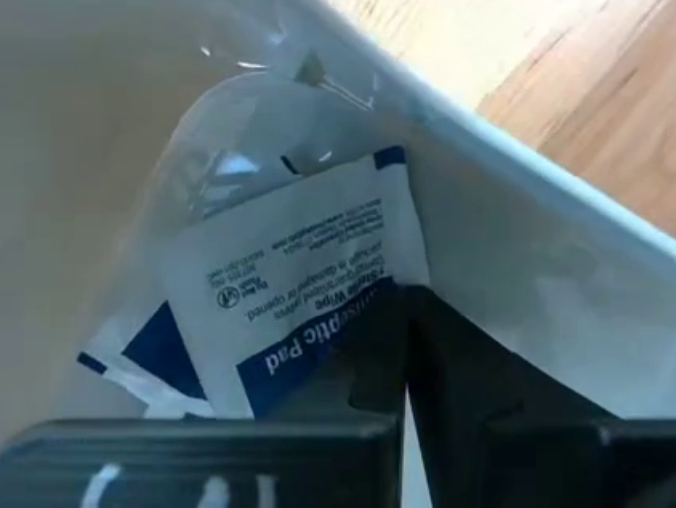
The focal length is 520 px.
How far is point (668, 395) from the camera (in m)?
0.116
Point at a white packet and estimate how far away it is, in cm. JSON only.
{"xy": [277, 270], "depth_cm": 10.9}
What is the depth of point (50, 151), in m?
0.116
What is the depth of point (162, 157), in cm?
11.5
